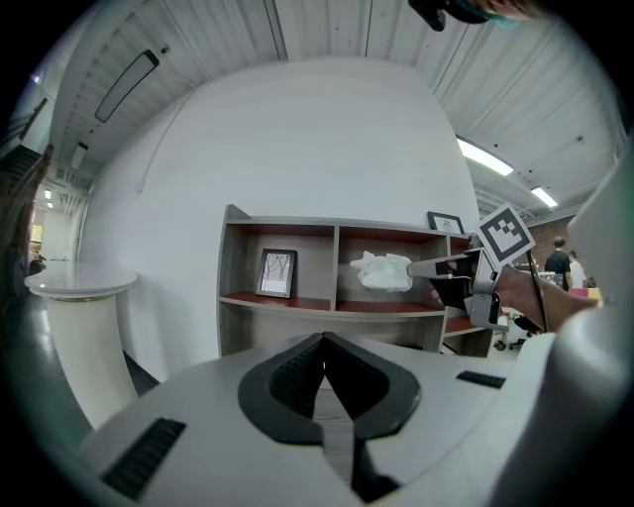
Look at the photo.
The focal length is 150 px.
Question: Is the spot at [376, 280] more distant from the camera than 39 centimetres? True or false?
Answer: False.

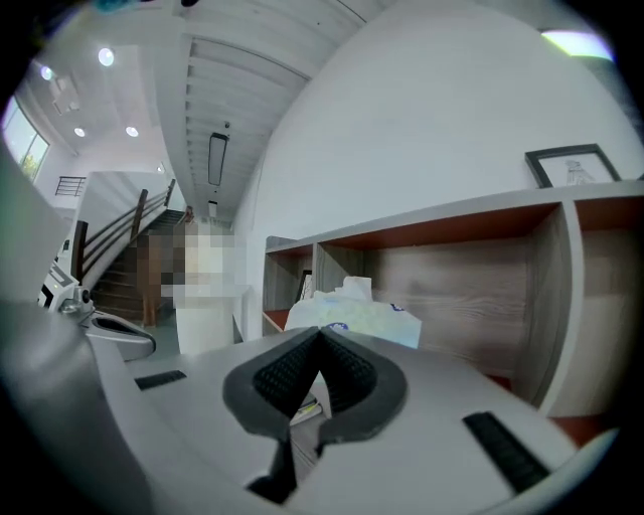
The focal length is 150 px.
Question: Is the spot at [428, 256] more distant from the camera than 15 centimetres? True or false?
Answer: True.

